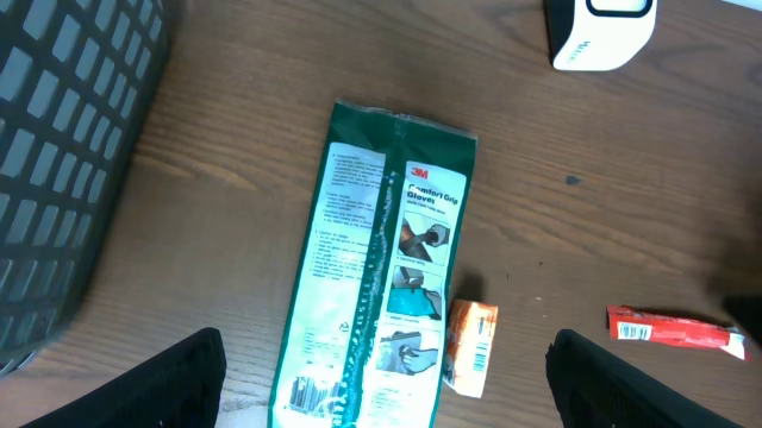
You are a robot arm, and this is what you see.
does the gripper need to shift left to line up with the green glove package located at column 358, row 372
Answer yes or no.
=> Yes
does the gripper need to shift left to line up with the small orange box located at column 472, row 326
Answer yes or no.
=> No
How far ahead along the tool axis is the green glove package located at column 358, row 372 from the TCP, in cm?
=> Approximately 15.2 centimeters
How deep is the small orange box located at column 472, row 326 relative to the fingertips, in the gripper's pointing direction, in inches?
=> Approximately 6.9 inches
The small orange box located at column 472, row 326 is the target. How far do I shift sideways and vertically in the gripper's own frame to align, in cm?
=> 7.4 centimeters to the right, 15.2 centimeters down
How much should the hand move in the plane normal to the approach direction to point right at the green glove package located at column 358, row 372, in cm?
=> 2.0 centimeters to the left, 17.9 centimeters down
